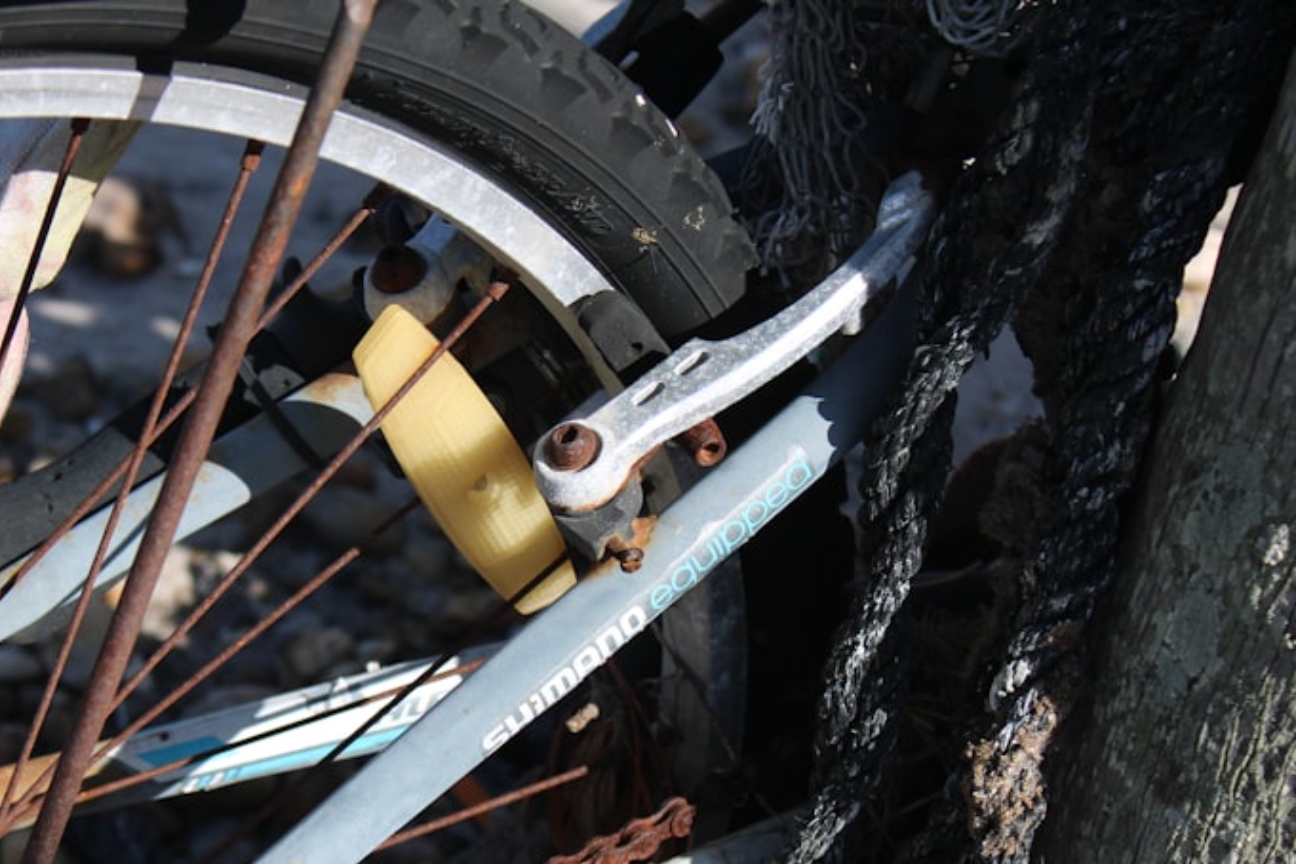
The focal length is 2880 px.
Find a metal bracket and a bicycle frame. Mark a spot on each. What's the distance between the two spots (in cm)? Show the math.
Metal bracket: pixel (722, 368), depth ≈ 71.4 cm
Bicycle frame: pixel (404, 790), depth ≈ 73.0 cm
Difference across the image ≈ 13.2 cm
Depth difference = 73.0 - 71.4 = 1.6 cm
Distance = √(difference across the image² + depth difference²) = √(13.2² + 1.6²) = 13.3 cm
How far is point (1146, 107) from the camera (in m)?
0.68
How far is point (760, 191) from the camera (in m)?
0.78
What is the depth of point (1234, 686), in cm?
67.3
